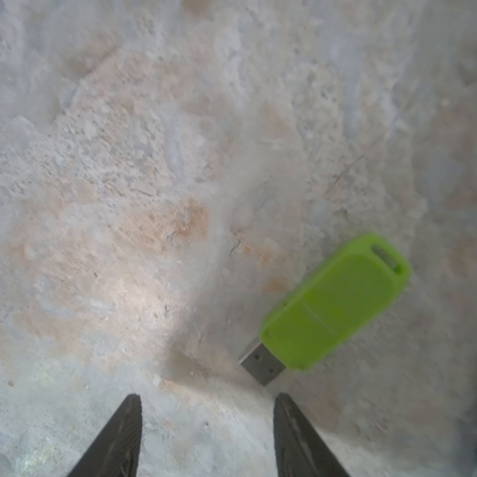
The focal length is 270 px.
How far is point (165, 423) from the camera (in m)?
0.12
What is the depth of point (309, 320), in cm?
8.0
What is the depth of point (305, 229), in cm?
8.4
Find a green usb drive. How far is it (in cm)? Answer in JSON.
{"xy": [359, 279], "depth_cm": 7.4}
